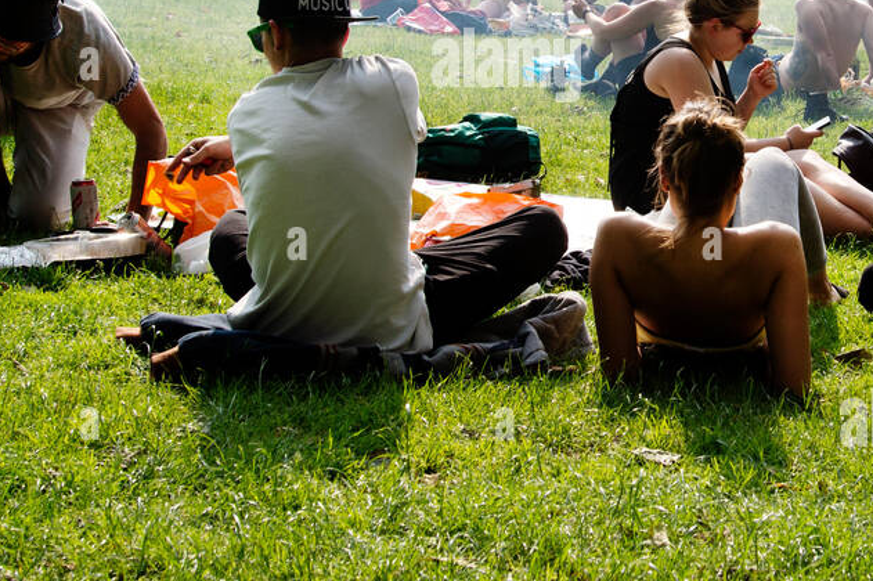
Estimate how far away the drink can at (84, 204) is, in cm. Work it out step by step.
Edges: (83, 179), (87, 229)
True size ≈ 24.7 cm
Apparent size = √((87 − 83)² + (229 − 179)²) = 50 px
Focal length ≈ 1330 px
Distance from the camera = focal length × true size ÷ apparent size = 1330 × 24.7 ÷ 50 = 657.0 cm
